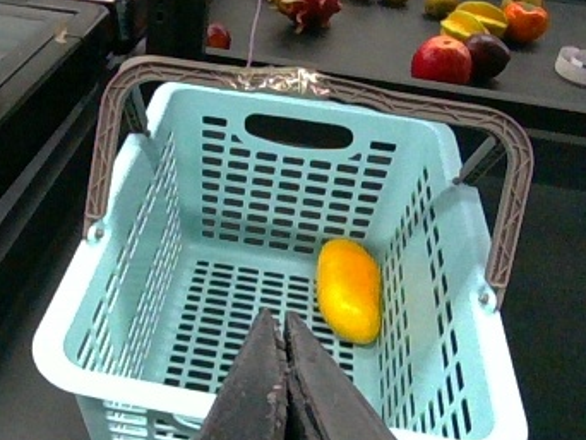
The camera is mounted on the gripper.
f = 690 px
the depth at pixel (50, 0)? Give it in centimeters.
Around 89.6 centimeters.
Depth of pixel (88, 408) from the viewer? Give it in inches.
Around 16.2 inches.
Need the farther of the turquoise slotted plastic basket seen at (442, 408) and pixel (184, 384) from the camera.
Pixel (184, 384).
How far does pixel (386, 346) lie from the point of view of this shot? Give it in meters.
Around 0.636 meters.
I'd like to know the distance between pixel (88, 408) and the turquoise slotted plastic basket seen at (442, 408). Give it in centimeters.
Around 23.7 centimeters.
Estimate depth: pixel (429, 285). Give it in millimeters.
Around 567 millimeters.
